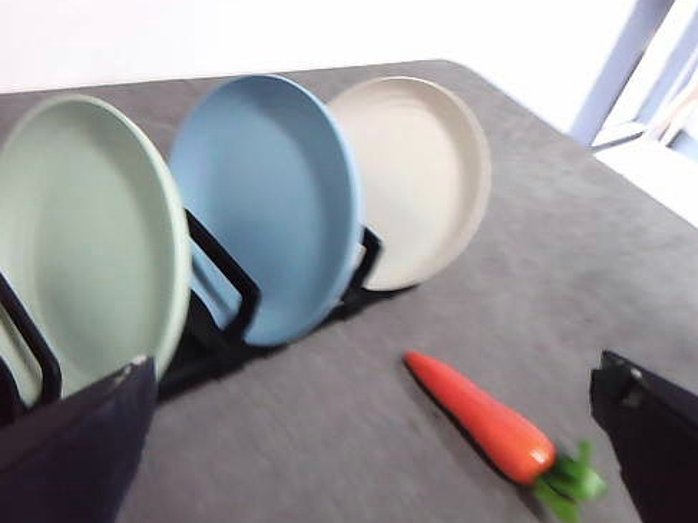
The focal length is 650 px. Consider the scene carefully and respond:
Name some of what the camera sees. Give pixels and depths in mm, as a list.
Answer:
- carrot [489,424]: 513 mm
- rack [217,331]: 509 mm

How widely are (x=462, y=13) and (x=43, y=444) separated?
3.701ft

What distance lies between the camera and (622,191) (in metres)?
0.957

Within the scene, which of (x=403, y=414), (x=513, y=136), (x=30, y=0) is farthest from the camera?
(x=513, y=136)

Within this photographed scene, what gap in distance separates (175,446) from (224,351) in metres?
0.075

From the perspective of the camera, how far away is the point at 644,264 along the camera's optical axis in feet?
2.666

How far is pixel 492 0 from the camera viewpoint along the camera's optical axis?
1.127m

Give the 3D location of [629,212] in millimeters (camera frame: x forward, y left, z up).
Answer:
(909, -399, 69)

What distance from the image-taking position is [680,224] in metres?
0.925

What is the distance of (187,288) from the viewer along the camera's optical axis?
355 mm

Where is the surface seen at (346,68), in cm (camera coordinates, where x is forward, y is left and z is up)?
(100.7, 0.4, 30.2)

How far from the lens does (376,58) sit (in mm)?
1046

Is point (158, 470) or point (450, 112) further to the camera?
point (450, 112)

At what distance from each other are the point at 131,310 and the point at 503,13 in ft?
3.302

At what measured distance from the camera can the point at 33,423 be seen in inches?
4.06

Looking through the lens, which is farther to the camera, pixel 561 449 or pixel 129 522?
pixel 561 449

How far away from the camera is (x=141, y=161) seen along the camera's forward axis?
39.1 centimetres

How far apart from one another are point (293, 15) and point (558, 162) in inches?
17.45
